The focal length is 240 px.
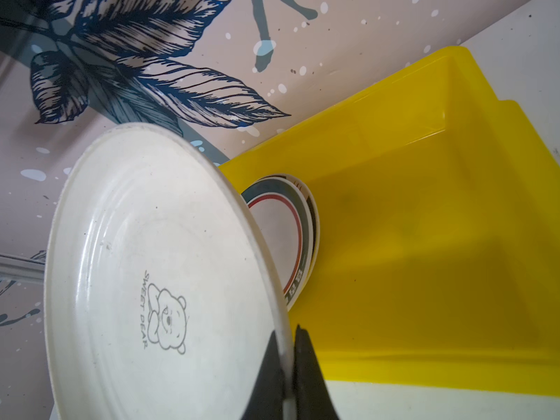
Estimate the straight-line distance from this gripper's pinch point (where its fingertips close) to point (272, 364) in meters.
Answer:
0.022

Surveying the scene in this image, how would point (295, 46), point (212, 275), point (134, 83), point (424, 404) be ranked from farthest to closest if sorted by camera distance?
1. point (134, 83)
2. point (295, 46)
3. point (424, 404)
4. point (212, 275)

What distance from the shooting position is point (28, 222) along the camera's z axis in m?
0.538

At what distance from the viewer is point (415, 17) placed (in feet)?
0.976

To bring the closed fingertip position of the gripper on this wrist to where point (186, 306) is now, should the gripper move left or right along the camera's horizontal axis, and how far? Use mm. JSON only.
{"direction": "left", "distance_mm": 54}

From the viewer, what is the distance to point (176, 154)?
0.377 ft

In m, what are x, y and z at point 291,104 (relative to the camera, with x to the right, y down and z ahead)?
(0.020, -0.161, 0.381)

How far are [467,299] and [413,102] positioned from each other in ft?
0.620

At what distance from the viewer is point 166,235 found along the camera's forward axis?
0.457 feet

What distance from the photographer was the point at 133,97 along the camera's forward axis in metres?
0.352

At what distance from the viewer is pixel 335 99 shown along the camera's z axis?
0.379 meters

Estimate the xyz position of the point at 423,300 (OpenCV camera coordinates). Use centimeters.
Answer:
(13.9, 8.2, 22.5)

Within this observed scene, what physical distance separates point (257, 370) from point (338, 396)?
19.2 cm

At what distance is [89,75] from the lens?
0.325 m

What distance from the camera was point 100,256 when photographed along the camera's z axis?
17.6 centimetres

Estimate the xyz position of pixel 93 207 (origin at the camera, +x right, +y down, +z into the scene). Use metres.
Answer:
(-0.126, -0.002, 0.166)

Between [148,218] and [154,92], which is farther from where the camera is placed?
[154,92]

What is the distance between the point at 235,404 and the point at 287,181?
218mm

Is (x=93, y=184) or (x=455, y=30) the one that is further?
(x=455, y=30)

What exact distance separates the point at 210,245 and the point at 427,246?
0.733 ft

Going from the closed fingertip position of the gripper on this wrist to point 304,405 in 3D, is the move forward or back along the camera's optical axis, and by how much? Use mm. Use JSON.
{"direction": "back", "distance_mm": 35}

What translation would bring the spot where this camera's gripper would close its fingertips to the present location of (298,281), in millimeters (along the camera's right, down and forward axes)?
(17, 21, 153)

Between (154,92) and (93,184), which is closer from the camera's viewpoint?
(93,184)

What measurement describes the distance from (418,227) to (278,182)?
169mm

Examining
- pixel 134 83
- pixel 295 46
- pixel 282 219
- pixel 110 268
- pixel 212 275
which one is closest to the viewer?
pixel 212 275

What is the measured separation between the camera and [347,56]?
1.082 feet

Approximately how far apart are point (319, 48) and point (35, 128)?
44.2cm
